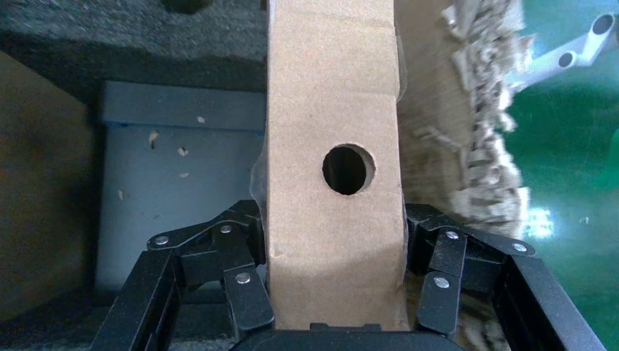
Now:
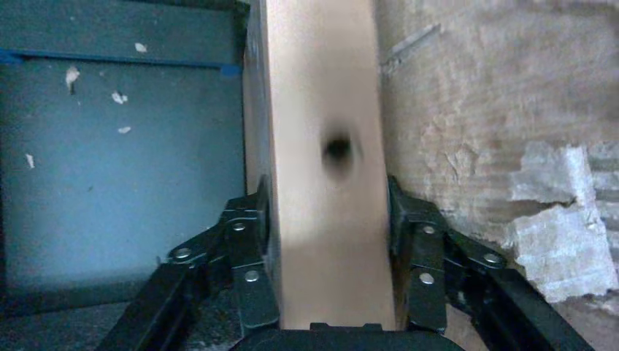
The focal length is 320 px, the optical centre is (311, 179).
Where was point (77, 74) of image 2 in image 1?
[156, 134]
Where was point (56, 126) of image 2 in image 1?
[139, 171]
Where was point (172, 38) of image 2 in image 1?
[223, 111]
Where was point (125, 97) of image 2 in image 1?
[186, 151]
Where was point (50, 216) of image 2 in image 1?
[128, 234]
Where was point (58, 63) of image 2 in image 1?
[146, 127]
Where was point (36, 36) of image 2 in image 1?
[135, 112]
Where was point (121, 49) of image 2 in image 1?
[187, 120]
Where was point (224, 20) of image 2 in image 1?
[261, 98]
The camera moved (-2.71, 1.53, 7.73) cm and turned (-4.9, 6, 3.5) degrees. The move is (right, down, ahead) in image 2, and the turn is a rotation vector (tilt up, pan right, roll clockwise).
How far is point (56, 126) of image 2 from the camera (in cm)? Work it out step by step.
Match in image 1: (139, 171)
Lens distortion: small
Corrected for the turn = (139, 171) rotated by (4.9, -6, -3.5) degrees = (91, 154)
Disparity in x = 91 - 56 = 35 px
Pixels from centre = 91 - 311 = -220 px
Depth = (focal length * move right - pixels from centre * move ahead) / disparity = (320 * (-2.71) - (-220) * 7.73) / 35 = (-867.2 - (-1700.6)) / 35 = 833.4 / 35 = 23.8 cm
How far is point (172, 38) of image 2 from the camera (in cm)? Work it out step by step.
Match in image 1: (223, 111)
Lens distortion: small
Corrected for the turn = (223, 111) rotated by (4.9, -6, -3.5) degrees = (178, 86)
Disparity in y = 86 - 38 = 48 px
Pixels from centre = 86 - 179 = -93 px
Depth = (focal length * move down - pixels from centre * move ahead) / disparity = (320 * 1.53 - (-93) * 7.73) / 48 = (489.6 - (-718.89)) / 48 = 1208.49 / 48 = 25.2 cm
